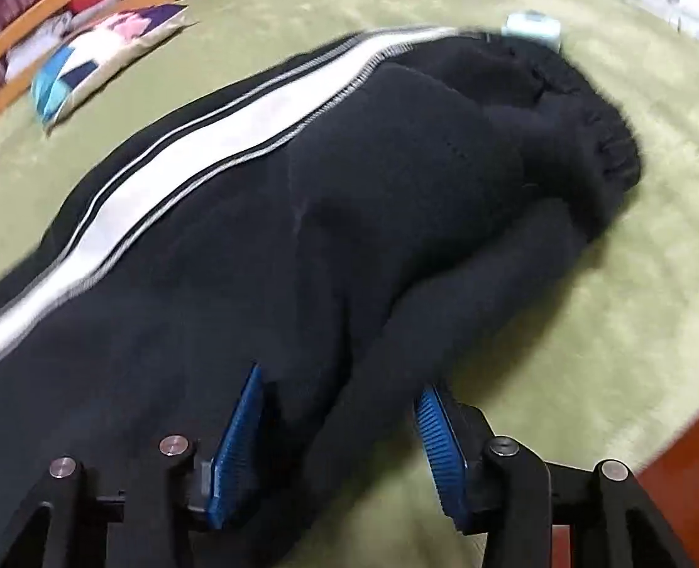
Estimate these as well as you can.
- I want to know how far the spot at (633, 80) is from the camera.
1: 108.7 cm 2: 24.1 cm 3: 51.2 cm 4: 230.8 cm
- 2
- Which lies at a shorter distance from the camera: the spot at (476, 525) or the spot at (550, 369)?
1: the spot at (476, 525) 2: the spot at (550, 369)
- 1
- Determine whether the spot at (80, 22) is located at a distance greater than 48 cm from the camera.
1: Yes 2: No
- 1
- Along the viewing direction, how far away is the spot at (654, 325)?
1: 9.8 cm 2: 13.9 cm
- 2
- What distance separates the spot at (324, 548) from the camera?
1: 12.4 cm 2: 18.1 cm
- 1
- How far does the spot at (654, 360) lie from the point of view of this shot?
1: 6.2 cm 2: 13.1 cm
- 2
- Tell me how far it is between the spot at (654, 360) and the spot at (654, 325).
1: 1.8 cm 2: 3.4 cm
- 1
